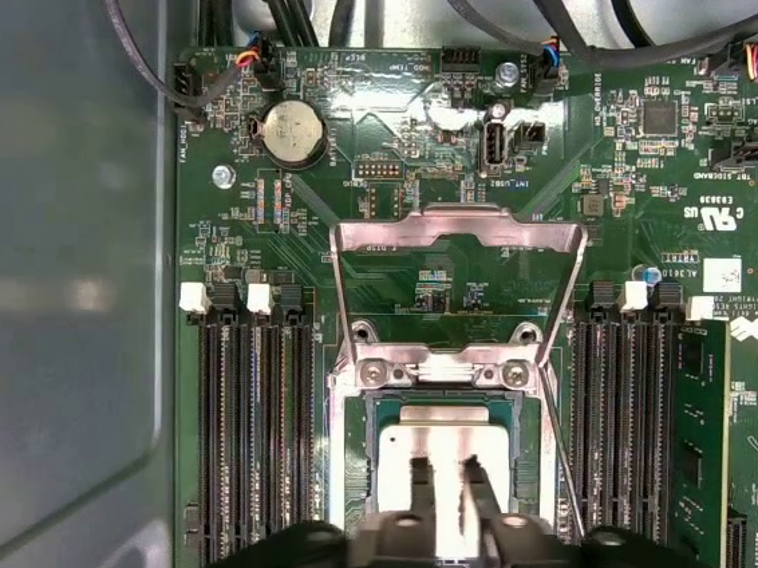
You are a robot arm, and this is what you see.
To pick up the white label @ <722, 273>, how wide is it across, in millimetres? Approx. 13 mm
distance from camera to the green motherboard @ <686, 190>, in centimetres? Approx. 17.8 cm
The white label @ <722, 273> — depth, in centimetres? Approx. 17.9 cm
